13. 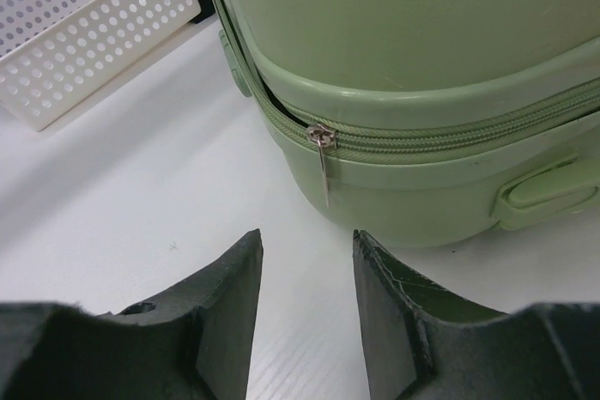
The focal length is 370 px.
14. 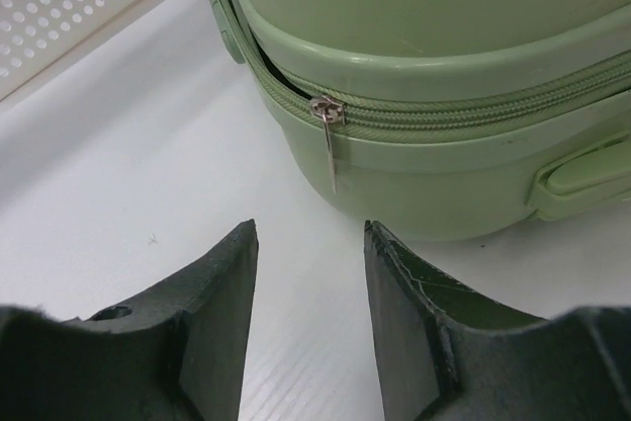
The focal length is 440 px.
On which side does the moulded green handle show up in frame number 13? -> right
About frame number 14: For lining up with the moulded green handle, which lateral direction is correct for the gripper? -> right
